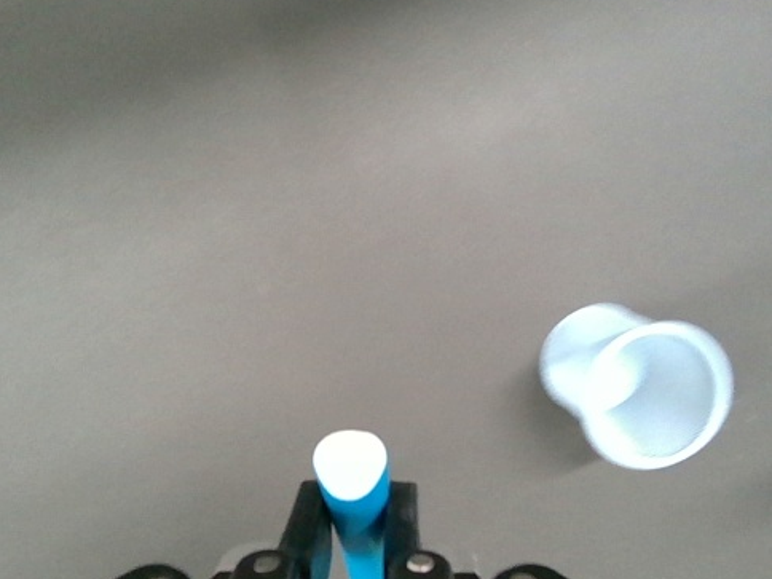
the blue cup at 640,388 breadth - 9.2 centimeters
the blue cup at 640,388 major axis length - 12.9 centimeters
